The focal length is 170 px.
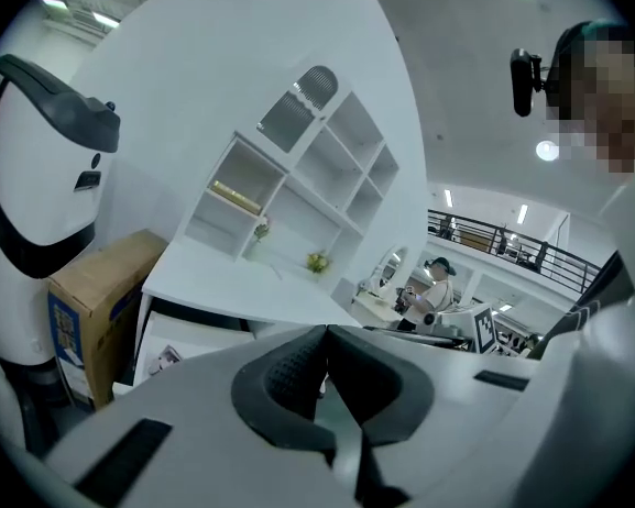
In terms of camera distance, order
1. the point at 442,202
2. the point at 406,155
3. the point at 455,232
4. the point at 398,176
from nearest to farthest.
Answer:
the point at 398,176 < the point at 406,155 < the point at 455,232 < the point at 442,202

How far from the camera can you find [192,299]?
389 mm

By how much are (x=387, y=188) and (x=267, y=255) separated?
104.5cm

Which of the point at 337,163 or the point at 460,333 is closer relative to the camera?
the point at 460,333

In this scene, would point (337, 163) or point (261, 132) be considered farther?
point (337, 163)

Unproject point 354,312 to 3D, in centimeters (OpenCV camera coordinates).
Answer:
(40.3, 64.6, 173.8)

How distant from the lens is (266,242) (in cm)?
108.8

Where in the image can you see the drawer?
(170, 354)

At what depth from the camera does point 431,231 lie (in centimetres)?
461.3

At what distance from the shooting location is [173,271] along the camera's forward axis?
1.426 feet

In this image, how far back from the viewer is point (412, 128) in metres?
1.447

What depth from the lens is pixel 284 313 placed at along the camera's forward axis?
630 mm

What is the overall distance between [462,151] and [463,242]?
2.822 metres

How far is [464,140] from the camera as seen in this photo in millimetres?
3180

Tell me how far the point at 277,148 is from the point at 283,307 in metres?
0.704

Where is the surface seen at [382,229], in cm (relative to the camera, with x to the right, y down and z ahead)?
(70.7, -26.9, 171.9)

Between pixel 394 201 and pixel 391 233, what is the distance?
0.381 m

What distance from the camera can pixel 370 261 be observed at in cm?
180.0
